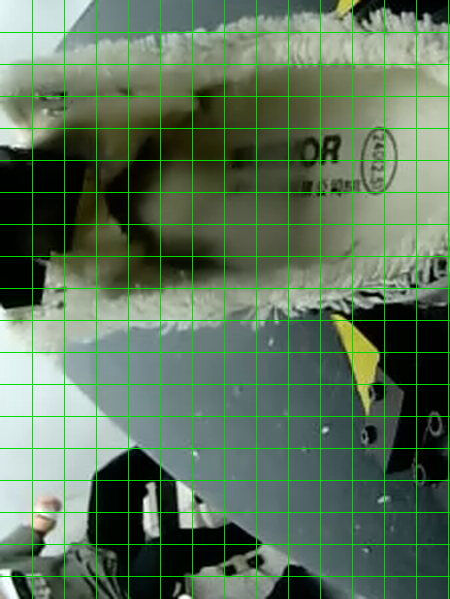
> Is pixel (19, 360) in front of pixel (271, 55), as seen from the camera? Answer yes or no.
No.
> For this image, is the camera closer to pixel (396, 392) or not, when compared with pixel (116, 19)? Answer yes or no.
Yes.
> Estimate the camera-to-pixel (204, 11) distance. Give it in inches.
Around 7.2 inches.
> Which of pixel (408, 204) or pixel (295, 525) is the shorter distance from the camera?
Pixel (408, 204).
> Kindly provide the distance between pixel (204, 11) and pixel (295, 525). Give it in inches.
Around 10.2 inches.
